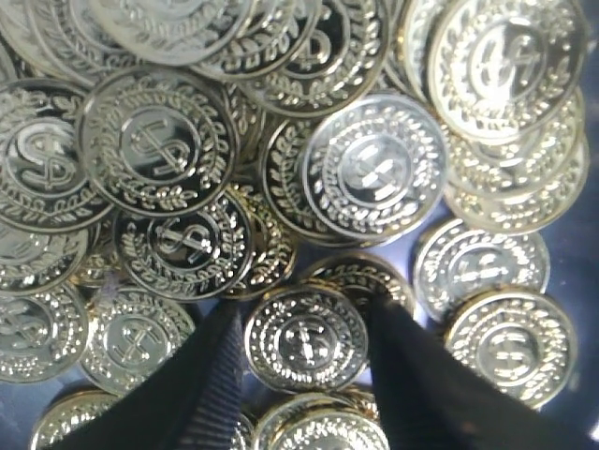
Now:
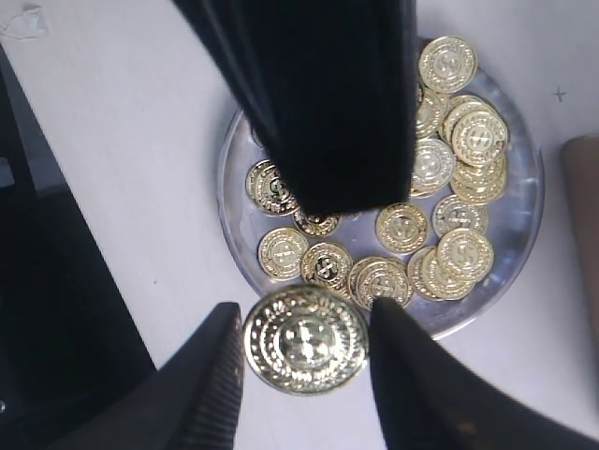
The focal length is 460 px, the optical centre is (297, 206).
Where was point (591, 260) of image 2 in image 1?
out of view
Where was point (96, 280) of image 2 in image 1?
out of view
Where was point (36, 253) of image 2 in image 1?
out of view
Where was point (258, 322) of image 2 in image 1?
moved
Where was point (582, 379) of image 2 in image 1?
out of view
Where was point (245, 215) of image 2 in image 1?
out of view
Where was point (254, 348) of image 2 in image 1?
moved
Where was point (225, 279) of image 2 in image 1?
out of view
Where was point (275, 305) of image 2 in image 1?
moved
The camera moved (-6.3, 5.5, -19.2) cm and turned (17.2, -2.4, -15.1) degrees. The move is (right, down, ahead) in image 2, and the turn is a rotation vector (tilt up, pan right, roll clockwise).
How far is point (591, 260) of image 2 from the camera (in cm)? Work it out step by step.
In image 1: out of view, so can't triangulate
Depth by eye ≈ 27.5 cm
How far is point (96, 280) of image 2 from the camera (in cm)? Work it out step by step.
In image 1: out of view, so can't triangulate
Depth by eye ≈ 31.2 cm
